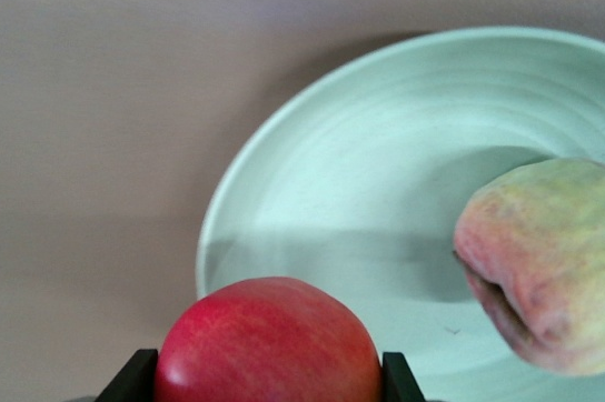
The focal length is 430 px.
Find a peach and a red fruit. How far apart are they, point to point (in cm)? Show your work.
Peach: pixel (562, 263), depth ≈ 14.1 cm
Red fruit: pixel (268, 373), depth ≈ 12.1 cm
Gap in the image plane ≈ 9.9 cm
Depth gap = 14.1 - 12.1 = 2.0 cm
Distance = sqrt(gap in the image plane^2 + depth gap^2) = sqrt(9.9^2 + 2.0^2) = 10.1 cm
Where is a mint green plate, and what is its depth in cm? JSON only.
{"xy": [311, 219], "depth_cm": 19.8}
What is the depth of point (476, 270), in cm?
17.2
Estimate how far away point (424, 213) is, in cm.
19.7
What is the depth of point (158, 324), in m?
0.235
